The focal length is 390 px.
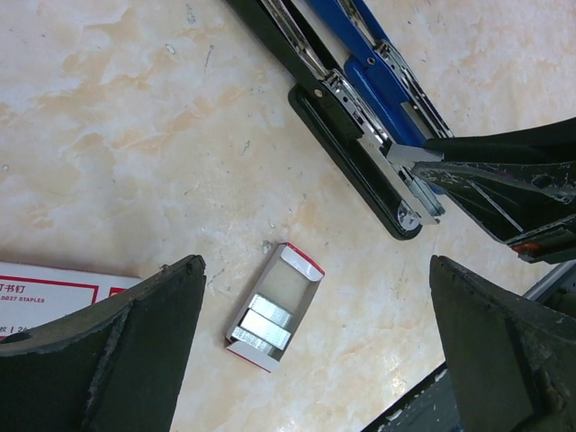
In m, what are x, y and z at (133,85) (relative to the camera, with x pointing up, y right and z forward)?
(0.070, -0.082, 0.212)

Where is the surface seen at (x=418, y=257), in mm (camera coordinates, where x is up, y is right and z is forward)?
(-37, 115, 333)

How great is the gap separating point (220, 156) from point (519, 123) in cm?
36.9

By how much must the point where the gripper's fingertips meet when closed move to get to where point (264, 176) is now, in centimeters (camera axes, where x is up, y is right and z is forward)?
(4.5, -2.6, 10.5)

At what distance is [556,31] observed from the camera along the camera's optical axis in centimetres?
48.3

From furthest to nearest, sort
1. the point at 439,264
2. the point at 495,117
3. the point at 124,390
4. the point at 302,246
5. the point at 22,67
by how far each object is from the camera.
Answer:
the point at 495,117, the point at 302,246, the point at 22,67, the point at 439,264, the point at 124,390

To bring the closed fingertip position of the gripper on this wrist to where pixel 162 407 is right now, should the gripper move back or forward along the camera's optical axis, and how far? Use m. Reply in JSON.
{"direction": "back", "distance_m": 0.037}

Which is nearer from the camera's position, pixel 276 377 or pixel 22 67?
pixel 22 67

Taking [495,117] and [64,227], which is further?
[495,117]

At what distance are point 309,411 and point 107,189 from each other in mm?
196

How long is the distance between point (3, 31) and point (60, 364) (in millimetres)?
182

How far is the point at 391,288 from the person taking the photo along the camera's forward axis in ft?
1.034

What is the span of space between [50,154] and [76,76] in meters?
0.041

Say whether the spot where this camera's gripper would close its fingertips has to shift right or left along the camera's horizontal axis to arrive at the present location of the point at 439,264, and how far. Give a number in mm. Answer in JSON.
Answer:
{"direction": "right", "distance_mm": 43}

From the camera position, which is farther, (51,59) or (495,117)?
(495,117)

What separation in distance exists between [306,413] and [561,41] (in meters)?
0.557

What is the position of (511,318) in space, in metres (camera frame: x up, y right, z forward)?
(-0.023, 0.051, 0.085)

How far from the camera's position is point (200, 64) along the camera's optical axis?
23.1 centimetres

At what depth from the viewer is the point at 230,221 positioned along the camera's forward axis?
241 millimetres

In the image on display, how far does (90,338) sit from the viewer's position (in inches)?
3.03

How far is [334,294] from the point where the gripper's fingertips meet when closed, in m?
0.142

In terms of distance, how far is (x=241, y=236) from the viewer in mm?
244

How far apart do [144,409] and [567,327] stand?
101 mm

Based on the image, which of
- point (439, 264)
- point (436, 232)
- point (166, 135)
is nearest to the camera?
point (439, 264)

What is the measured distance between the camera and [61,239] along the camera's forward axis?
0.639ft

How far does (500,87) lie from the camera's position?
40.8cm

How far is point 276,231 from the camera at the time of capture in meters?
0.258
